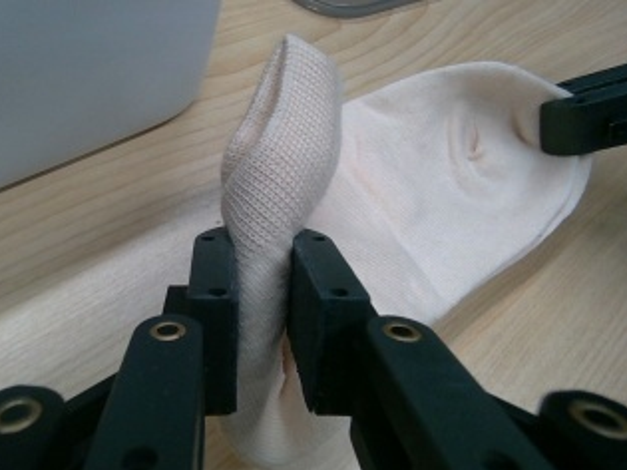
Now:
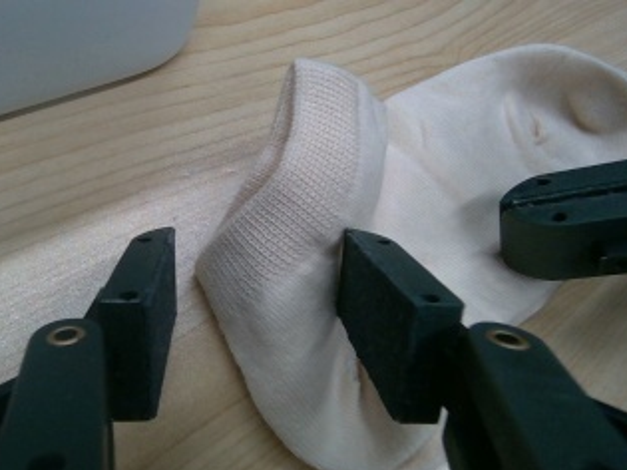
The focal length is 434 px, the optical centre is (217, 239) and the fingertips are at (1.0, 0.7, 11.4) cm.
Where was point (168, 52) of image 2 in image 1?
[184, 101]
